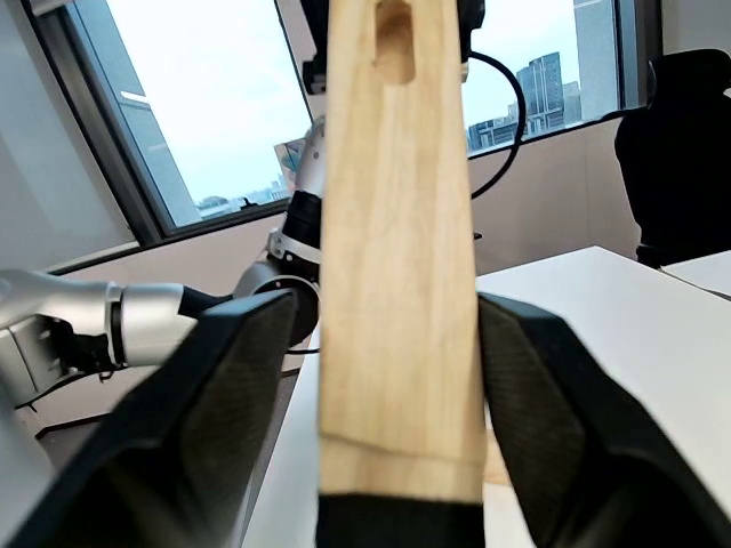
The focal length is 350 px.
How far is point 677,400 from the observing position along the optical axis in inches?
15.06

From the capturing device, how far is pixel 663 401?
0.386 m

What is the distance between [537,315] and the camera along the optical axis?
0.239ft

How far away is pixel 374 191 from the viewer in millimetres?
96

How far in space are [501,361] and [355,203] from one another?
2.16 inches

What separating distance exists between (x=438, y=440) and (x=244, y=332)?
49 mm

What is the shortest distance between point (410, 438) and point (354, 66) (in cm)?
10.5

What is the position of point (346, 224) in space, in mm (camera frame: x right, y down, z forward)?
(-7, -18, 94)

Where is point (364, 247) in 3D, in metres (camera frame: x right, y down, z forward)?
(-0.002, -0.012, 0.092)

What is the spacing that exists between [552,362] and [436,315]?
29 mm

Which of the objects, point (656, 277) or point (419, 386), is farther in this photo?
point (656, 277)

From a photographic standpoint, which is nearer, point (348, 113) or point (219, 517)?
point (219, 517)

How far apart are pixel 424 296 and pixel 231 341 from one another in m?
0.046

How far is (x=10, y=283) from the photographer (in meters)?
0.250

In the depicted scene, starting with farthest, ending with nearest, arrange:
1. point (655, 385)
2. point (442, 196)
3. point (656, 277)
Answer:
point (656, 277) > point (655, 385) > point (442, 196)

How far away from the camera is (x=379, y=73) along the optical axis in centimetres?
10.4

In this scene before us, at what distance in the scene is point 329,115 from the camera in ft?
0.335

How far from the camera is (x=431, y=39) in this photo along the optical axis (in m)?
0.105

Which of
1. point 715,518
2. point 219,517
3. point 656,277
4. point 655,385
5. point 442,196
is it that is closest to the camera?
point 715,518

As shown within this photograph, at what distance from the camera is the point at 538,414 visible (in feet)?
0.216

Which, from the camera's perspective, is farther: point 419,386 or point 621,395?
point 419,386

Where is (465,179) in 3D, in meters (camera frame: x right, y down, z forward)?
(0.026, -0.031, 0.097)
